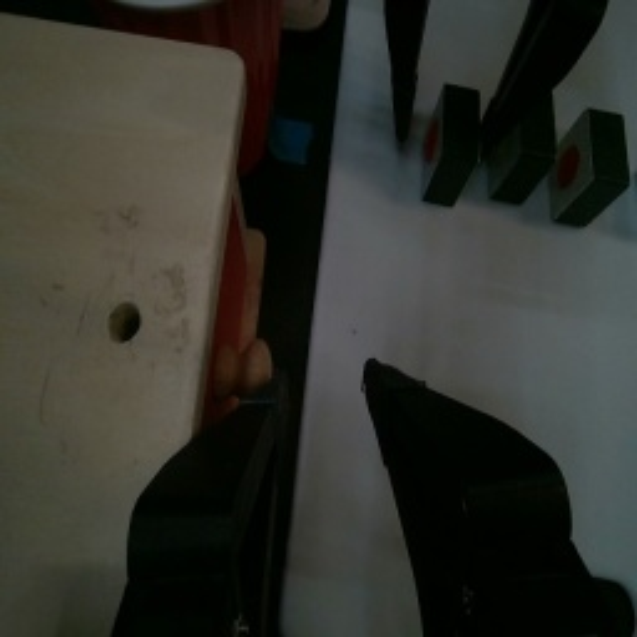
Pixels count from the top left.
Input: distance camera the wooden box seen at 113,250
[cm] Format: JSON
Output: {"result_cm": 10.7}
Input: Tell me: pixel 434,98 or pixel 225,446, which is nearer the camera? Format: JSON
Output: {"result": "pixel 225,446"}
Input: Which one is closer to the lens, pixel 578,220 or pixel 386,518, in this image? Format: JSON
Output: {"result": "pixel 386,518"}
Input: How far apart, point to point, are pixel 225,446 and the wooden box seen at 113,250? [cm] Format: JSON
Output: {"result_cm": 5.5}
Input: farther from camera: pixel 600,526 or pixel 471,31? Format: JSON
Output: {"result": "pixel 471,31"}
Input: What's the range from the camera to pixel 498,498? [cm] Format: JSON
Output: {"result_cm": 7.1}
